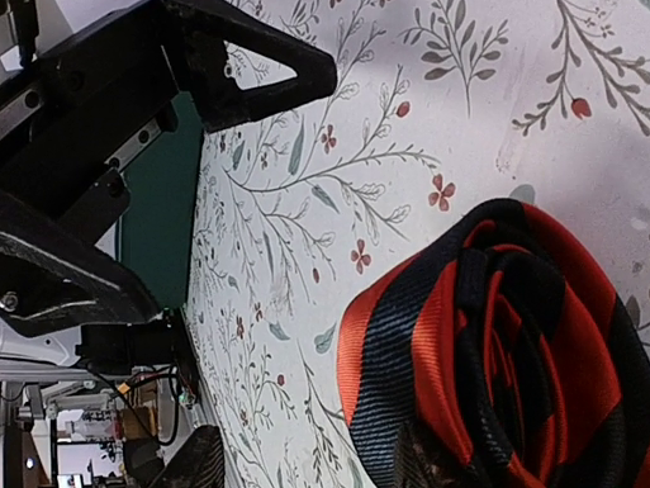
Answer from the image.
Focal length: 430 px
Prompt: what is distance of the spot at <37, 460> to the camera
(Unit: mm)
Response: Roughly 2976 millimetres from the viewpoint.

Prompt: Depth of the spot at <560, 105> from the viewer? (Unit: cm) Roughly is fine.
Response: Somewhere near 10 centimetres.

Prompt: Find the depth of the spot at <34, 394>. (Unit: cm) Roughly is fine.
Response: Approximately 81 centimetres.

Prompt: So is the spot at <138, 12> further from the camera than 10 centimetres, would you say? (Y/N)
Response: Y.

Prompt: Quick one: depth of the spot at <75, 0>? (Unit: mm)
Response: 467 millimetres.

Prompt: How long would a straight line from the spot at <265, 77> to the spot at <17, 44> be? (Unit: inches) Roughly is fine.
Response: About 7 inches apart.

